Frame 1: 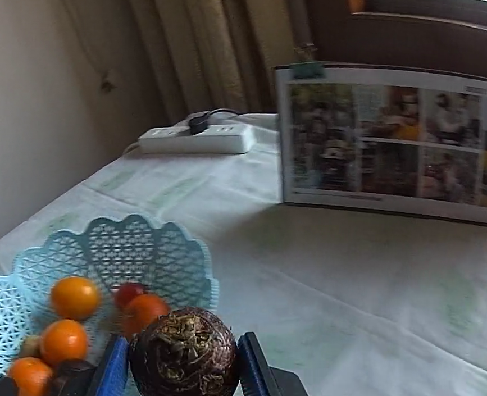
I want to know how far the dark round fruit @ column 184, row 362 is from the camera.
Depth: 99 millimeters.
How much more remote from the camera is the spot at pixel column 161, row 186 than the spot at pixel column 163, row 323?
The spot at pixel column 161, row 186 is farther by 335 millimeters.
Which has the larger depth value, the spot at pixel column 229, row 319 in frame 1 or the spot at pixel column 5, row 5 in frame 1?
The spot at pixel column 5, row 5 in frame 1 is deeper.
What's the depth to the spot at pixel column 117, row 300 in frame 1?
Close to 253 millimeters.
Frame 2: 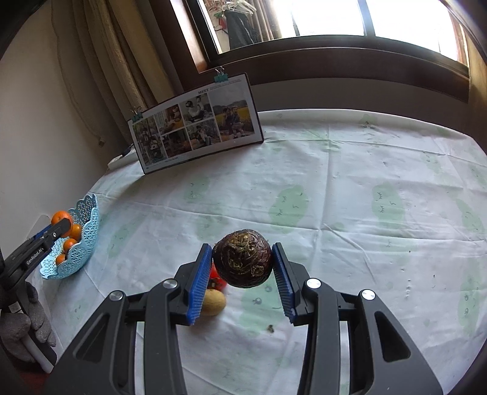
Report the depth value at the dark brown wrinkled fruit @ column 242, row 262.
That's 108 millimeters.
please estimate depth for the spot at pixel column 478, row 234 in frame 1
It's 284 millimeters away.
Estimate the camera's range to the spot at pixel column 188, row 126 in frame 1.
It's 519 millimeters away.
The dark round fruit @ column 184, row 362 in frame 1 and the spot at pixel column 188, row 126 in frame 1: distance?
454 millimeters
